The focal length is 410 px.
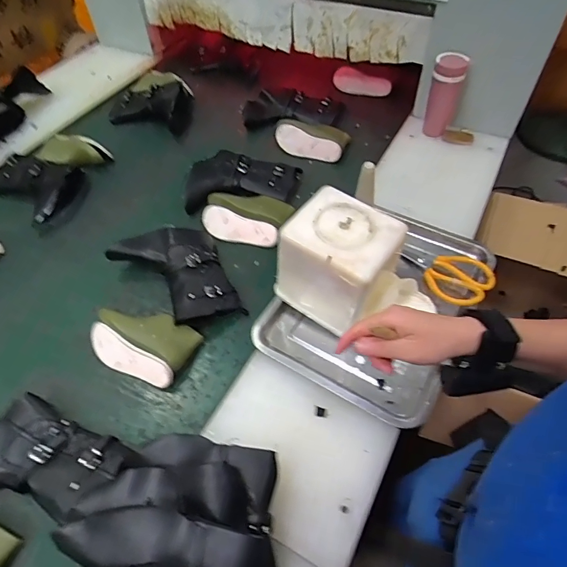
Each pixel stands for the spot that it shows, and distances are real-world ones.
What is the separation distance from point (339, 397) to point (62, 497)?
40.8cm

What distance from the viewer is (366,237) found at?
577 millimetres

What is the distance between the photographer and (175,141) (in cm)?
110.8

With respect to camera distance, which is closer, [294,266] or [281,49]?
[294,266]

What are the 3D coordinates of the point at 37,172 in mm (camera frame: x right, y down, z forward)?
(-569, -257, 946)

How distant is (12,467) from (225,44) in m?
1.210

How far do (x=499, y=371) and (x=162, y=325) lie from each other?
516 mm

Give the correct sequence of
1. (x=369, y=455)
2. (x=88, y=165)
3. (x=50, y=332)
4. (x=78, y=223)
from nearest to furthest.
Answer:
(x=369, y=455) → (x=50, y=332) → (x=78, y=223) → (x=88, y=165)

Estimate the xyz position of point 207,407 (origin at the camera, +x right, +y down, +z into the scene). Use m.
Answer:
(-0.123, 0.200, 0.658)

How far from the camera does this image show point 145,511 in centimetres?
42.7

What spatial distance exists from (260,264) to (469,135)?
1.993 feet

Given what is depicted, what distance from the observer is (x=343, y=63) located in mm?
1122

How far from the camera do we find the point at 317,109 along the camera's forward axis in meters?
1.164

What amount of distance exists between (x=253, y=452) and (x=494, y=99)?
0.934 metres

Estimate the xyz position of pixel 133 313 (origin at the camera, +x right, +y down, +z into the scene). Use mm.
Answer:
(-282, 56, 769)

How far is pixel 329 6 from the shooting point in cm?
103.7

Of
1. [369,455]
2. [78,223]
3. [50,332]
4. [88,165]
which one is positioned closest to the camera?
[369,455]

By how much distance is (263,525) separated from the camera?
0.461 meters

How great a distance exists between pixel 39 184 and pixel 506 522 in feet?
3.408

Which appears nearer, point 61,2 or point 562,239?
point 562,239

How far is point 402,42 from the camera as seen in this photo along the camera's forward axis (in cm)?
102.7

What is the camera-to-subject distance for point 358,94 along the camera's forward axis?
50.53 inches

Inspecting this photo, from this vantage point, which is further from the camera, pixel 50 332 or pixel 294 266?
pixel 50 332
